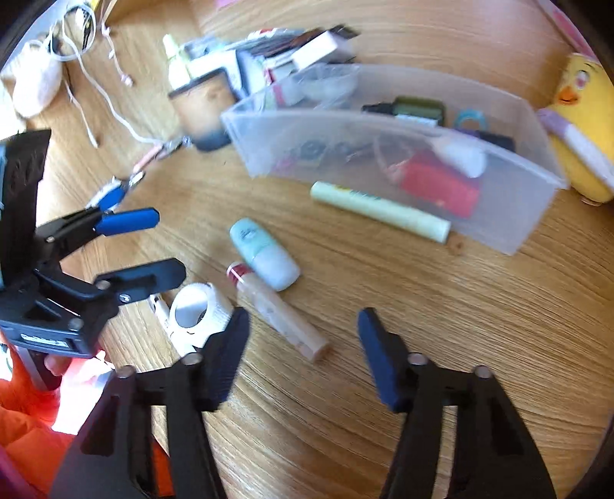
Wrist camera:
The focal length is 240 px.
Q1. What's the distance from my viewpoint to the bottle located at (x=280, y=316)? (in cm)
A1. From the lens, the bottle located at (x=280, y=316) is about 12.8 cm away.

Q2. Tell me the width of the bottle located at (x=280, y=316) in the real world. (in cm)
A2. A gripper closing on the bottle located at (x=280, y=316) needs an opening of about 1.6 cm.

